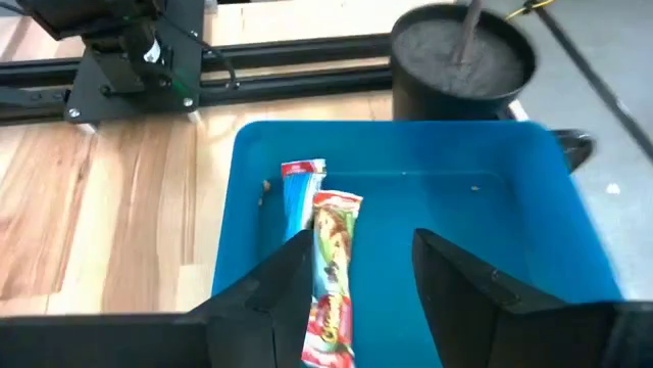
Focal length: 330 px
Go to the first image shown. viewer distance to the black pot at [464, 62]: 26.8 cm.
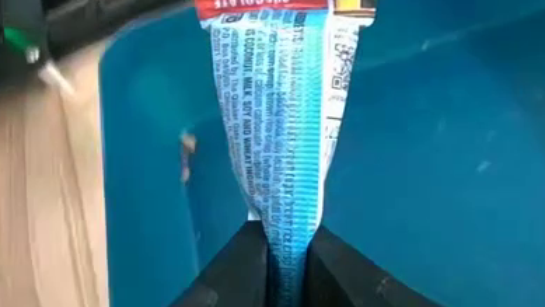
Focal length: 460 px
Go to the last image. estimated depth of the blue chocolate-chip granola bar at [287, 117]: 8.8 cm.
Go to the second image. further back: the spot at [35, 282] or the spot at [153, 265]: The spot at [35, 282].
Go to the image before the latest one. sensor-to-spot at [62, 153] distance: 32.1 cm.
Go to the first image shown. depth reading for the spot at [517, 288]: 6.5 cm.
